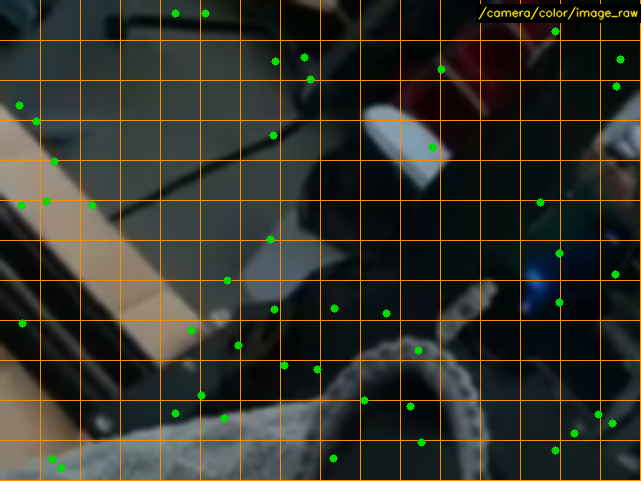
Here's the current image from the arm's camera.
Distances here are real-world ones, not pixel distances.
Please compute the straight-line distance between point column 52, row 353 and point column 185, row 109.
around 2.91m
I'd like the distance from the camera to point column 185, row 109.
around 3.40m
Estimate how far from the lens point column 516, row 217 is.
around 0.48m
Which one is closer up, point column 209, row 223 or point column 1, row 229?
point column 1, row 229
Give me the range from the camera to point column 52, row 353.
around 0.55m
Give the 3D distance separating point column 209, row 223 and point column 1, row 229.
around 2.28m
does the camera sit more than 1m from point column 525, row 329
yep
